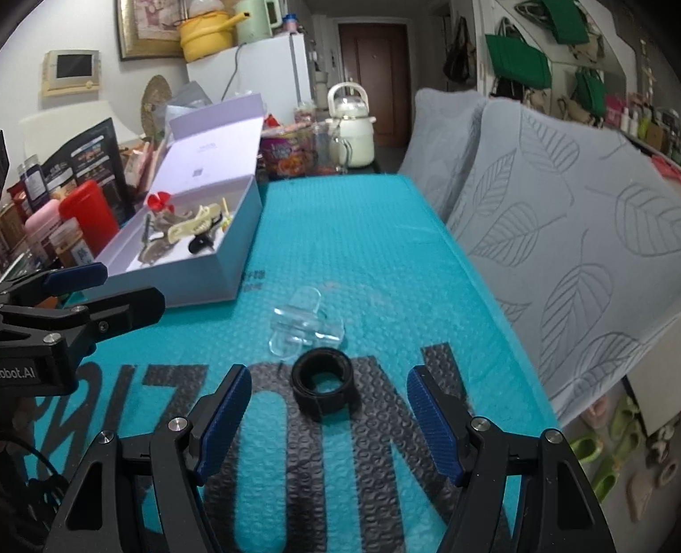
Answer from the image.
Q: what depth is the open lilac box seen at (193, 285) at
I need it in cm. Leave out the unit.
A: 24.8
Q: What distance separates the spot at pixel (306, 75) from the camera? I need it in cm. Leave out the unit.
A: 86.9
Q: Work out which of the spot at pixel (551, 358) and the spot at pixel (287, 196) is closer to the camera.
A: spot at pixel (551, 358)
Q: the spot at pixel (196, 424) or the spot at pixel (516, 320) nearer to camera
A: spot at pixel (196, 424)
Q: Range to the spot at pixel (216, 332)? I need it in cm. Leave out the unit.
A: 23.2
Q: Along the viewing direction, how far away is the spot at pixel (129, 339)? I need it in cm. Leave out the unit.
A: 22.7
